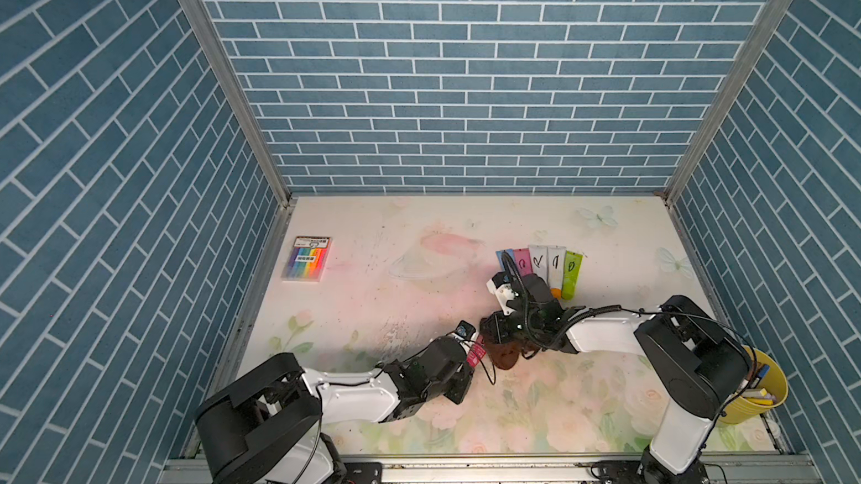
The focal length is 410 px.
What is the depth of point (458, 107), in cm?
103.7
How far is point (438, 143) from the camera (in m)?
1.124
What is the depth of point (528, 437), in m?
0.812
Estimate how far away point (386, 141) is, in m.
1.119
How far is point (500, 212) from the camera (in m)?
1.201
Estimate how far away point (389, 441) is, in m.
0.801
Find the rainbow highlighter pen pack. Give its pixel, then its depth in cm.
(307, 257), 106.9 cm
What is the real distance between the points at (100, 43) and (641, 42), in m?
1.016
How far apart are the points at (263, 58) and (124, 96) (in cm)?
33.1
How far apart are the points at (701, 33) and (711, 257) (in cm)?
56.4
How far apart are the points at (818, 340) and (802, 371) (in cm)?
7.9
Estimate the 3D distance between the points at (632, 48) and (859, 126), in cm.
44.1
